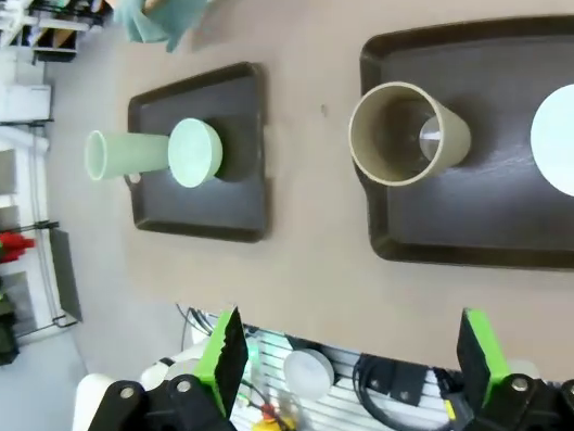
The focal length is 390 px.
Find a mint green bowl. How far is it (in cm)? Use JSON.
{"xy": [195, 151], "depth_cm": 60.7}
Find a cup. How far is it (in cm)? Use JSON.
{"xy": [114, 155], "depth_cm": 57.6}
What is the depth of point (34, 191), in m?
3.016
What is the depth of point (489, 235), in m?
0.453
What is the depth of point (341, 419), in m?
0.789
